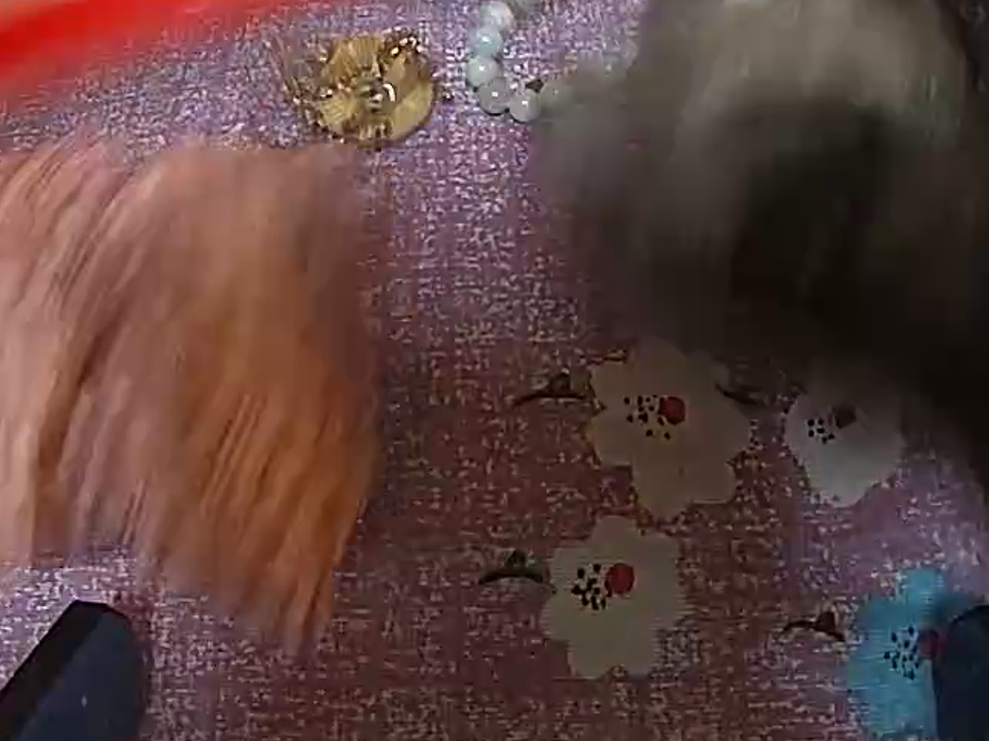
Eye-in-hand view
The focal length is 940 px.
To push the pinkish checked scrunchie away from the gold brooch, which side of the pinkish checked scrunchie does my hand go on, left or right, from the camera's view?
right
If the image is cropped to the columns between its left edge and the pinkish checked scrunchie's center, is the gold brooch's center inside the crop?
no
If the gold brooch is ranked as less distant from the camera than the pinkish checked scrunchie, is that ranking wrong or correct?
wrong
With a depth crop keeping only points farther than some threshold, which of the pinkish checked scrunchie or the gold brooch could be kept while the other is removed?
the gold brooch
